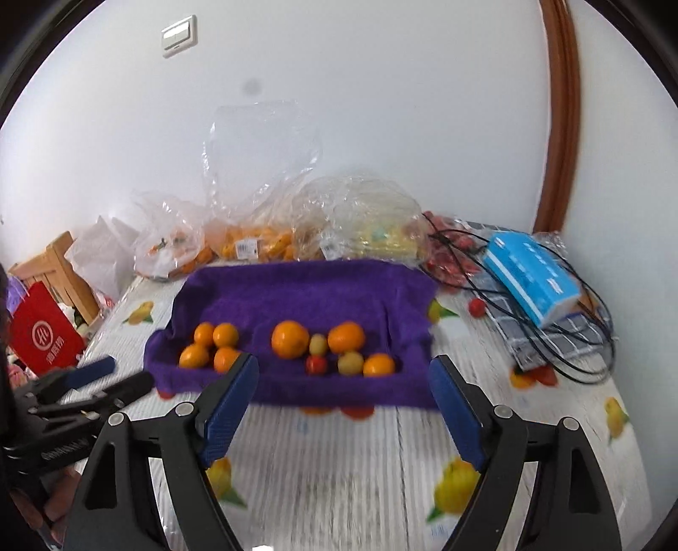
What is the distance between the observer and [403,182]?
49.1cm

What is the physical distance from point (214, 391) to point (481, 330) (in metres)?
0.332

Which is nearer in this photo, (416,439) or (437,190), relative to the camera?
(416,439)

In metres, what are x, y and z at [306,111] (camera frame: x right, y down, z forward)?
(-0.071, -0.333, 0.407)

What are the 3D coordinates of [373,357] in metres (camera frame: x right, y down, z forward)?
(0.031, 0.072, 0.264)

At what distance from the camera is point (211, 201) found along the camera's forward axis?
0.918 ft

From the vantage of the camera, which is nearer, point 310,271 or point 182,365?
point 182,365

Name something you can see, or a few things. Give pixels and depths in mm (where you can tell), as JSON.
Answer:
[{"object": "blue box", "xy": [534, 271], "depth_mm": 290}, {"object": "oranges", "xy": [226, 335], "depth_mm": 299}, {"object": "loose red fruit", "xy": [477, 306], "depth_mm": 328}, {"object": "towel", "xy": [305, 293], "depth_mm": 391}, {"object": "red bag", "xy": [45, 335]}]

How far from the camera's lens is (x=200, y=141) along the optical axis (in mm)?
432

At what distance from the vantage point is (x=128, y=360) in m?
0.294

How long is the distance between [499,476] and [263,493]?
226 mm

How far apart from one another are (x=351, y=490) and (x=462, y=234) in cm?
42.2

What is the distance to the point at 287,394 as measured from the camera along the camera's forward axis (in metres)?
0.245

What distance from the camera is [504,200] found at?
49.0 centimetres

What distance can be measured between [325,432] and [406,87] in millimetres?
550

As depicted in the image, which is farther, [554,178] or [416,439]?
[554,178]

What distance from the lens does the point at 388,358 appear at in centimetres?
26.1

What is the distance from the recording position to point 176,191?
19.77 inches
